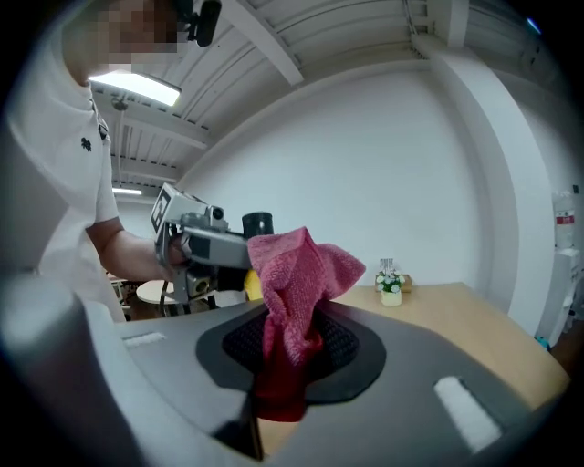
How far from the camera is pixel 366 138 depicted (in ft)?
2.753

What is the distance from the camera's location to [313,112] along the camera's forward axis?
104.4 cm

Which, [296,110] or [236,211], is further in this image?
[236,211]

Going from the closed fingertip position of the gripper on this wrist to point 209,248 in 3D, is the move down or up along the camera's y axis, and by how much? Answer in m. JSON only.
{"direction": "up", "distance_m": 0.038}

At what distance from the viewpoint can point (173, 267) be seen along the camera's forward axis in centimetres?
14.1

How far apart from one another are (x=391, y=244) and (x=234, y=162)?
1.874 metres

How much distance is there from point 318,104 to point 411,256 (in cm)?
148.8

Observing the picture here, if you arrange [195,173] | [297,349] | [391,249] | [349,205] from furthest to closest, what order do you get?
[195,173], [349,205], [391,249], [297,349]

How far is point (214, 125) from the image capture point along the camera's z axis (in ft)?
5.586

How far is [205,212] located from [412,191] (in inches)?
42.02

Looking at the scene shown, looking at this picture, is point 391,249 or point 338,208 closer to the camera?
point 391,249

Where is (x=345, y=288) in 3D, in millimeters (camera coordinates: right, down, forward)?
(43, 47, 105)

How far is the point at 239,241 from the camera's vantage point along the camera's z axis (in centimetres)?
11.2

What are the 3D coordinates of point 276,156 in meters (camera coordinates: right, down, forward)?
(-0.170, -0.741, 1.247)

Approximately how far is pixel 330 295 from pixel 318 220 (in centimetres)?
96.4

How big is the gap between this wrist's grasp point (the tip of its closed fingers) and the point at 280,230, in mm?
1111

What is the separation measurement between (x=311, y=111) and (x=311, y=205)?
925 millimetres

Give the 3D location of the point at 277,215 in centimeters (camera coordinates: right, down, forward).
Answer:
(-14.0, -14.7, 122.6)

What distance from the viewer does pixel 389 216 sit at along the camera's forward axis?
795mm

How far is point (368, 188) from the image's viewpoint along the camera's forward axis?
858 millimetres

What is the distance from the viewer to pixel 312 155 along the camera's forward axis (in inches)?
41.66

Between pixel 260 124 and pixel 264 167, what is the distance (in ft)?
2.030

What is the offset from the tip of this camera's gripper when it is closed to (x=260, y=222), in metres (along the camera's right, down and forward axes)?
(-0.026, -0.063, 0.028)

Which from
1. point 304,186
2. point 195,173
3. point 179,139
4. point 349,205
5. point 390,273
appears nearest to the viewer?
point 390,273

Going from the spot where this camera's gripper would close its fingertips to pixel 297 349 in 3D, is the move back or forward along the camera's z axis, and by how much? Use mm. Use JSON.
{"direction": "back", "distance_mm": 37}

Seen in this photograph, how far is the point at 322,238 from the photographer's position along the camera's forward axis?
102.4 centimetres

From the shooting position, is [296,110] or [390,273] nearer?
[390,273]
